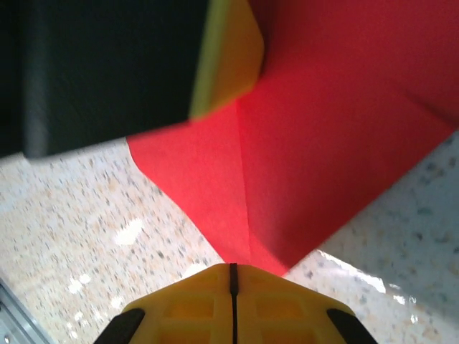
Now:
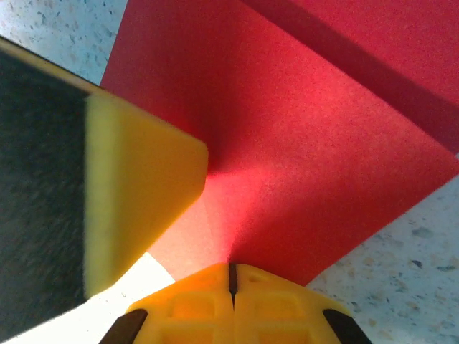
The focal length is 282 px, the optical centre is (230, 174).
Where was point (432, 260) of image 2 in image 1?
[430, 233]
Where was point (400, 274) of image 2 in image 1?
[404, 244]
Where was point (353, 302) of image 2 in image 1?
[365, 266]
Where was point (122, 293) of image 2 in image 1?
[162, 253]
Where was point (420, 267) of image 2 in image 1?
[421, 239]
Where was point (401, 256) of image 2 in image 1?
[406, 229]
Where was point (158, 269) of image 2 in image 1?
[198, 234]
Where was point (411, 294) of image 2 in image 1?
[411, 260]
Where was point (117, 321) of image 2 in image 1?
on the gripper
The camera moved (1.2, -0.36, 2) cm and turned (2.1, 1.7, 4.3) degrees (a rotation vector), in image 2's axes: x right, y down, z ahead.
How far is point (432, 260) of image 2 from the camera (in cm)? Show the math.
In image 1: (430, 233)
Lens distortion: small
With the camera's turn undone = (430, 233) rotated by (-2.1, -1.7, -4.3) degrees = (423, 228)
Shift in y = 228 - 260 = -32 px
Pixels from centre = 228 - 174 = 54 px
Depth = (focal length × move down - pixels from centre × move ahead) / shift = (282 × (-0.36) - 54 × 2) / (-32) = (-101.52 - 108) / (-32) = -209.52 / (-32) = 6.5 cm
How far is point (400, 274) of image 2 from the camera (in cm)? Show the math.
In image 1: (404, 244)
Lens distortion: small
With the camera's turn undone = (404, 244) rotated by (-2.1, -1.7, -4.3) degrees = (399, 241)
Shift in y = 241 - 274 = -33 px
Pixels from centre = 241 - 174 = 67 px
Depth = (focal length × move down - pixels from centre × move ahead) / shift = (282 × (-0.36) - 67 × 2) / (-33) = (-101.52 - 134) / (-33) = -235.52 / (-33) = 7.1 cm
